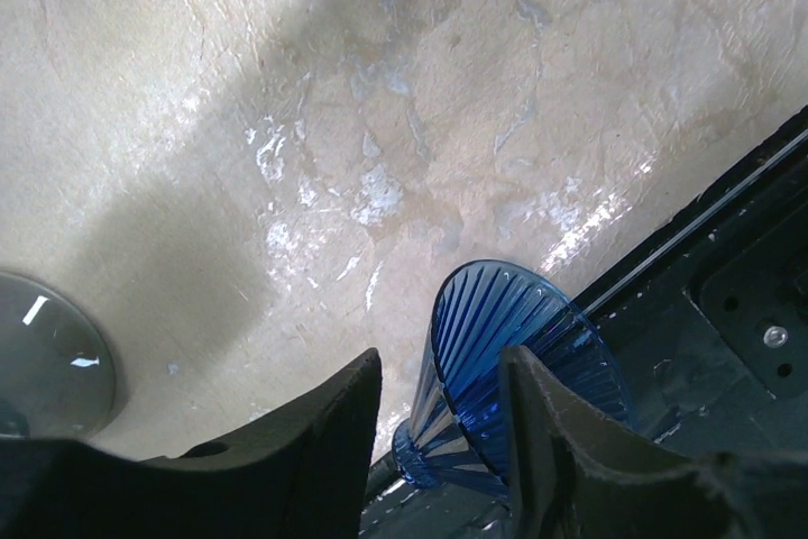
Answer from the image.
How far do the arm's fingertips sit from the black rail @ <777, 226>? Use inches. No need to be exact.
5
